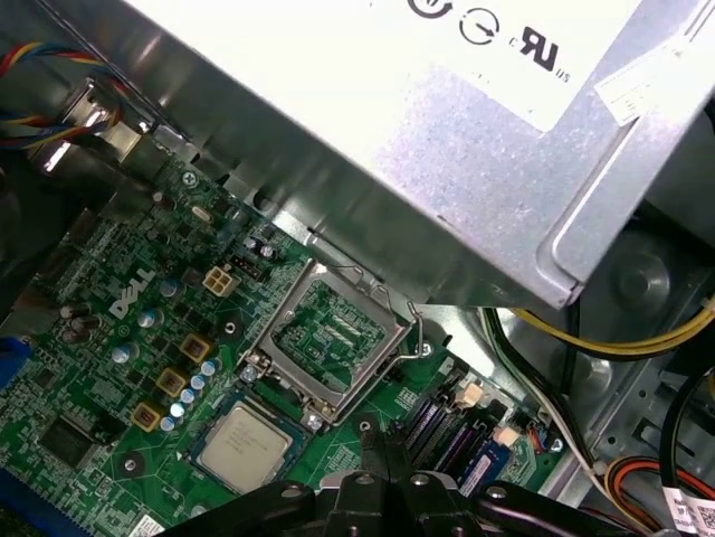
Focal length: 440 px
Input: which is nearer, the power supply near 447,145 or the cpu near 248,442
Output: the power supply
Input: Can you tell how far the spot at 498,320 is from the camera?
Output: 198mm
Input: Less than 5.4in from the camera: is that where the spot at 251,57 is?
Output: yes
